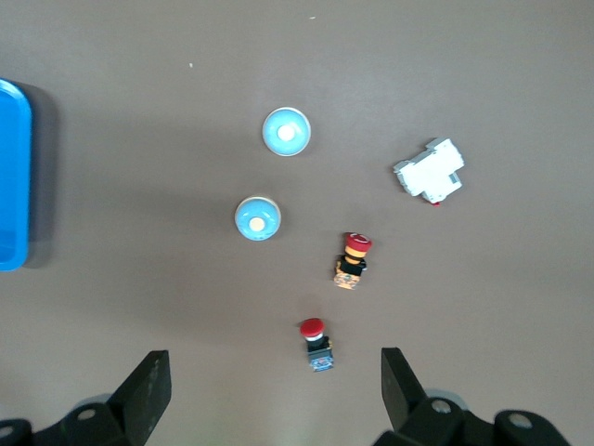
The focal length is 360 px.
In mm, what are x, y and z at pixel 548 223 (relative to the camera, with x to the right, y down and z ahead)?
(371, -2, 528)

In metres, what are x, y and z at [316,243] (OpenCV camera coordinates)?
(0.026, 0.029, 0.536)

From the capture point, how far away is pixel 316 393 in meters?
0.611

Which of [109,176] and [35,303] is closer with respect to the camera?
[109,176]

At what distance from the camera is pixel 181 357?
0.590m

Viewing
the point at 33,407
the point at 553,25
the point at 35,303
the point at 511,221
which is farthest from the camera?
the point at 33,407

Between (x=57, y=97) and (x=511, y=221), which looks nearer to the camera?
(x=57, y=97)

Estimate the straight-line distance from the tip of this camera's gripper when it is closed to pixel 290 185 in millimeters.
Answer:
366

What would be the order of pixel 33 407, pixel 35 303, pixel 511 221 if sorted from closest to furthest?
pixel 511 221, pixel 35 303, pixel 33 407

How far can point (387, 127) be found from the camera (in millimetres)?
490

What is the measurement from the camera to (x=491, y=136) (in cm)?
49.3

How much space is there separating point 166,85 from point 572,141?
0.560 meters

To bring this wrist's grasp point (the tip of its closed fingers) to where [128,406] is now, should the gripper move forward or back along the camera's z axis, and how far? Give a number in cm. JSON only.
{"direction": "back", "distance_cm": 5.0}

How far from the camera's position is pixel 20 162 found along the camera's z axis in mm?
467

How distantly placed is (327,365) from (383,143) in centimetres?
34.7

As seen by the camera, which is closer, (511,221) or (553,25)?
(553,25)

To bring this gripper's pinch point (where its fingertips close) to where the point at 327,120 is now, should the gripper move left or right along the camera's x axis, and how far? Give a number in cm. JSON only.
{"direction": "right", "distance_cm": 4.9}

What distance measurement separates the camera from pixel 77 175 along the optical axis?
1.655ft

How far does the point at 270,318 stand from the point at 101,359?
29.3 cm

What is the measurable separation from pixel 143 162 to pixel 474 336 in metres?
0.577

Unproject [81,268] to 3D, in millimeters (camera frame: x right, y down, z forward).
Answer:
(-333, 68, 545)

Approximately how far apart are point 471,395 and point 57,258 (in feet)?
2.335

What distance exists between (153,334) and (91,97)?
1.195ft

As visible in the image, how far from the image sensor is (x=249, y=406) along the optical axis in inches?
24.35

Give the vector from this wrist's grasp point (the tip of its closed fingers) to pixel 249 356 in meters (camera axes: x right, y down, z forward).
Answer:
(-0.071, 0.157, 0.426)

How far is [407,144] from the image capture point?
496 mm

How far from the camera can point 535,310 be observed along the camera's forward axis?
1.865 feet
